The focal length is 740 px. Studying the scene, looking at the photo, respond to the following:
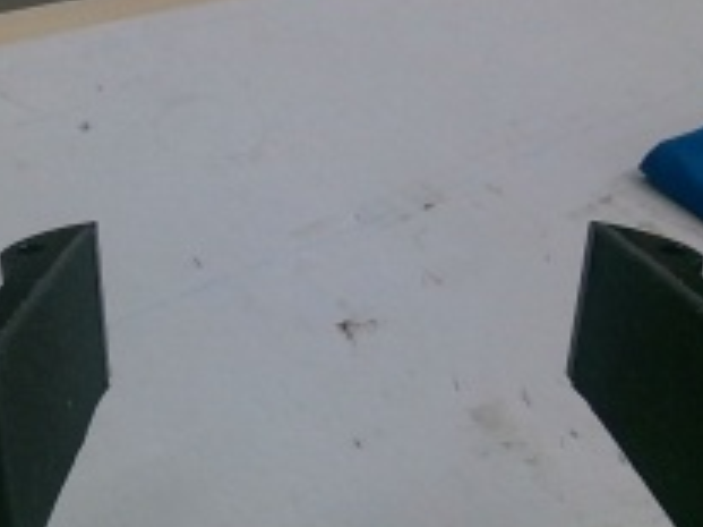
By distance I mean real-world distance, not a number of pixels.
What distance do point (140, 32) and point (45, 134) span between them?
4.19 inches

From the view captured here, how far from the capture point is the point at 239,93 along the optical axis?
0.345 meters

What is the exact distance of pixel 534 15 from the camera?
44.9 cm

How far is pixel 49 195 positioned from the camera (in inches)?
10.78

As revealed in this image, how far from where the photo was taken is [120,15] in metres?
0.395

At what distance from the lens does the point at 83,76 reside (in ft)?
1.125

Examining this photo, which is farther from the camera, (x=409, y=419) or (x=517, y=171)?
(x=517, y=171)

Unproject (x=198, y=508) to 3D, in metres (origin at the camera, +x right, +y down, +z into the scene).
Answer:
(-0.040, 0.063, 0.187)

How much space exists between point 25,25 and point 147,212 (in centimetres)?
17.9

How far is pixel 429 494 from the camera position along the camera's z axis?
199mm

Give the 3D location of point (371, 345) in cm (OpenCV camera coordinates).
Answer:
(0.6, 2.6, 23.7)

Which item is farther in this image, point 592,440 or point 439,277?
point 439,277

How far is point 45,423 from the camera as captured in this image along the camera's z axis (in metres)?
0.080

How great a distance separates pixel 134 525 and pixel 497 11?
0.369m

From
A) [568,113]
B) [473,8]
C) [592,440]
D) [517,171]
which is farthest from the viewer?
[473,8]

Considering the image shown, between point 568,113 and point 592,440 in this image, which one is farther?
point 568,113

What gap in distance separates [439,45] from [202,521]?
29.7 cm

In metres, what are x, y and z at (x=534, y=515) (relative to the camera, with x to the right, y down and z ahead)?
(0.048, 0.066, 0.199)

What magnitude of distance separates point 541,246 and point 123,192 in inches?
6.32

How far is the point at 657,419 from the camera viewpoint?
93 millimetres

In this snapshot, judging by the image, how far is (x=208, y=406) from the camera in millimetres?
211

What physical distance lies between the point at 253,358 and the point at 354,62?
20.5cm

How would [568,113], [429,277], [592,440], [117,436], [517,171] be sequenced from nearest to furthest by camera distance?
1. [117,436]
2. [592,440]
3. [429,277]
4. [517,171]
5. [568,113]
